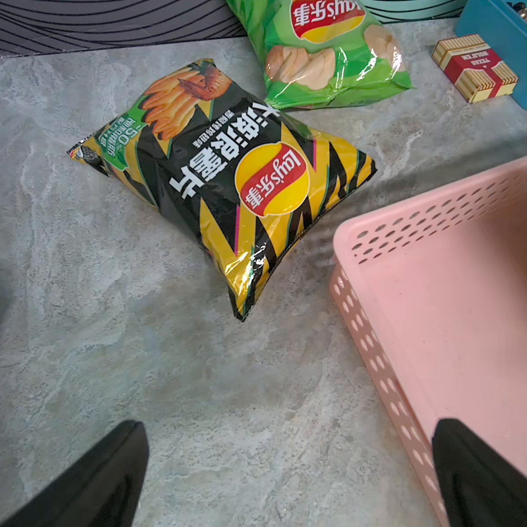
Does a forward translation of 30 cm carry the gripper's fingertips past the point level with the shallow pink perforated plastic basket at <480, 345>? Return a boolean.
true

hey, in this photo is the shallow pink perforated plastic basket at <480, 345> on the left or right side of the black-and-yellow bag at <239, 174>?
right

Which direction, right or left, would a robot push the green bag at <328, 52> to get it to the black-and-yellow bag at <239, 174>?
left

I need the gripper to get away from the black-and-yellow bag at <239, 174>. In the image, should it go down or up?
down

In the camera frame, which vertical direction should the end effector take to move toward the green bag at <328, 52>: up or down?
up

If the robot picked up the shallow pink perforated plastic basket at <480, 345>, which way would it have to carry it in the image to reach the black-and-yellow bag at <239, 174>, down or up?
up

